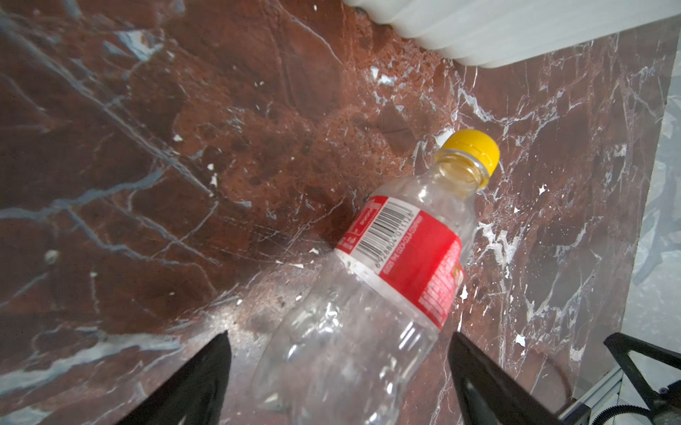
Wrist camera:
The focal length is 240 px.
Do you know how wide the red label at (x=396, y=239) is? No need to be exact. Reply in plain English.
Best guess: 3 cm.
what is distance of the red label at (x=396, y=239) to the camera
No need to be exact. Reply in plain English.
About 10 cm.
